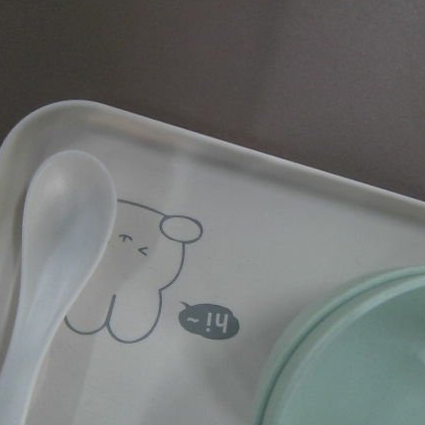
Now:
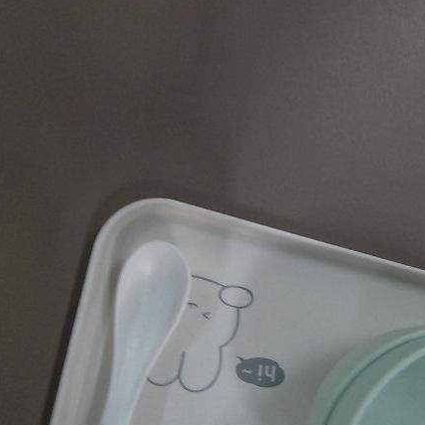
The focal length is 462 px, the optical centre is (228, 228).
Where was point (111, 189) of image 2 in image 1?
[22, 88]
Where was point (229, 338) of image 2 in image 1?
[172, 279]
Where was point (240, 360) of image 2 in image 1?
[185, 307]
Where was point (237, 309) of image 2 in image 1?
[183, 244]
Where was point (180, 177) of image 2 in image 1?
[110, 76]
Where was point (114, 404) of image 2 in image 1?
[20, 353]
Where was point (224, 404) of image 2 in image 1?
[165, 359]
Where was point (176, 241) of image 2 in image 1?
[104, 157]
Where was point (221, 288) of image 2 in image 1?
[163, 218]
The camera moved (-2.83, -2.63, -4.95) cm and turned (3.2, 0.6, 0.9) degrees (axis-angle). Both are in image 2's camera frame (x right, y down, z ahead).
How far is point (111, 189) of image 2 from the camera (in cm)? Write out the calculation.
In image 1: (22, 88)
Lens distortion: small
With the camera's turn undone = (22, 88) rotated by (-3.2, -0.6, -0.9) degrees = (17, 118)
Shift in x = 17 − 111 = -94 px
Pixels from centre = 17 − 228 = -211 px
Depth = (focal length × move right − pixels from centre × move ahead) ÷ shift = (462 × (-2.83) − (-211) × (-4.95)) ÷ (-94) = (-1307.46 − 1044.45) ÷ (-94) = -2351.91 ÷ (-94) = 25.0 cm
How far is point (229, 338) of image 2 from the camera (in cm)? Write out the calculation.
In image 1: (172, 279)
Lens distortion: small
With the camera's turn undone = (172, 279) rotated by (-3.2, -0.6, -0.9) degrees = (168, 306)
Shift in x = 168 − 229 = -61 px
Pixels from centre = 168 − 228 = -60 px
Depth = (focal length × move right − pixels from centre × move ahead) ÷ shift = (462 × (-2.83) − (-60) × (-4.95)) ÷ (-61) = (-1307.46 − 297) ÷ (-61) = -1604.46 ÷ (-61) = 26.3 cm
